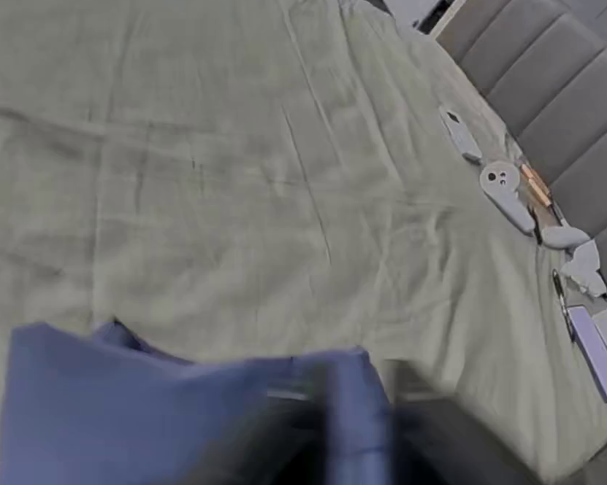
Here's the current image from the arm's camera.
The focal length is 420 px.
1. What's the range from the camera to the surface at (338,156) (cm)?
Around 47.8 cm
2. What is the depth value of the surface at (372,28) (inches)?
Around 35.1 in
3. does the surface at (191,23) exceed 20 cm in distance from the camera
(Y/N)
Y
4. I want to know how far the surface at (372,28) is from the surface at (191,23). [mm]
Around 559 mm
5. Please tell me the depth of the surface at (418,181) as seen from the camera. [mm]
Around 542 mm
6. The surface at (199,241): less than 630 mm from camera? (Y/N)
Y
